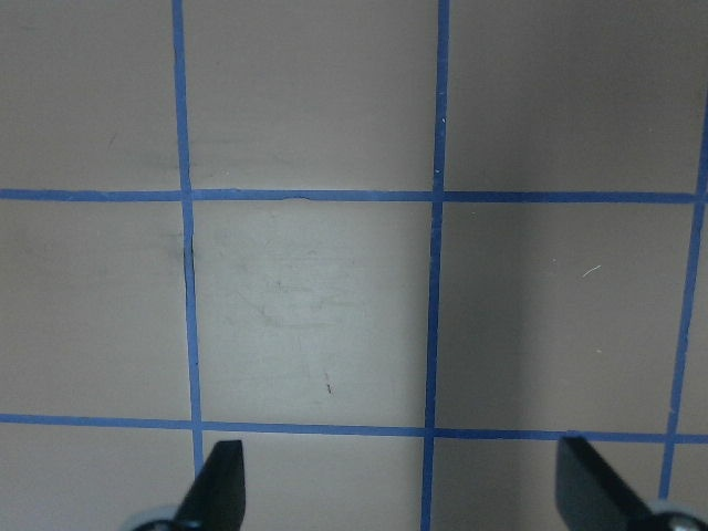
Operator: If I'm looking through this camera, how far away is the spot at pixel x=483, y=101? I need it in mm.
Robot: 465 millimetres.
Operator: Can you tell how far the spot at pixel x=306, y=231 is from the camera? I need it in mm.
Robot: 493 millimetres.
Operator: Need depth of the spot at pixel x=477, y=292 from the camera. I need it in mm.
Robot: 494 millimetres.
